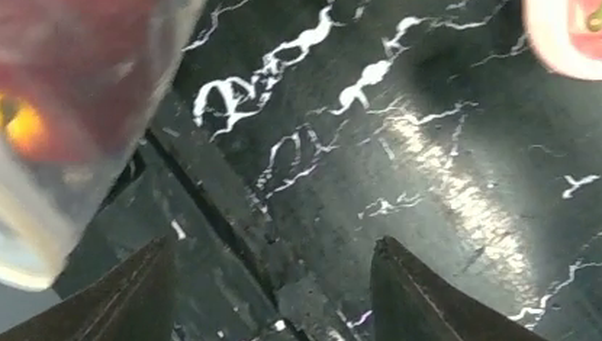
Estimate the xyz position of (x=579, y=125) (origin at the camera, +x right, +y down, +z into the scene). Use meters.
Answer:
(0.118, -0.019, 0.269)

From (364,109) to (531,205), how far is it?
0.086 m

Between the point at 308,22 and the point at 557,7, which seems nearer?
the point at 557,7

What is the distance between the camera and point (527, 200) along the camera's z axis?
0.283 m

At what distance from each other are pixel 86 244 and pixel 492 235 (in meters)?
0.233

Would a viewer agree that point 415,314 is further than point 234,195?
No

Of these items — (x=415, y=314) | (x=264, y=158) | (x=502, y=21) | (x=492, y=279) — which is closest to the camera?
(x=415, y=314)

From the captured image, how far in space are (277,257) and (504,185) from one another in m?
0.121

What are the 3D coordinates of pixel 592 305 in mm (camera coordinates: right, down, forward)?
(130, 60, 284)

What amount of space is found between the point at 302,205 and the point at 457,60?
4.08 inches

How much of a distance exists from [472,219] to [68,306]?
22.7 cm

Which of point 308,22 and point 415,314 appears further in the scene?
point 308,22

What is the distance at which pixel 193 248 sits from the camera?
1.150 ft

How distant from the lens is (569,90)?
0.878ft

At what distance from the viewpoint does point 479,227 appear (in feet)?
0.960

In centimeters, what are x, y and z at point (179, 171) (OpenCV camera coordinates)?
(-6.7, 0.1, 34.3)

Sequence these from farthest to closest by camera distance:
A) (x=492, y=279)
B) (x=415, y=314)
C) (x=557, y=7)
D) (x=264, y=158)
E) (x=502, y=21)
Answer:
(x=264, y=158), (x=492, y=279), (x=502, y=21), (x=557, y=7), (x=415, y=314)

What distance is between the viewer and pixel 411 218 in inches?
11.92

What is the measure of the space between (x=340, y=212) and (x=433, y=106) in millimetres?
70

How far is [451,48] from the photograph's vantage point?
27.9 centimetres

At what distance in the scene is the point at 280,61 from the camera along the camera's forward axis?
30.7cm

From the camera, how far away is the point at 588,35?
222mm

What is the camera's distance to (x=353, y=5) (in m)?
0.289
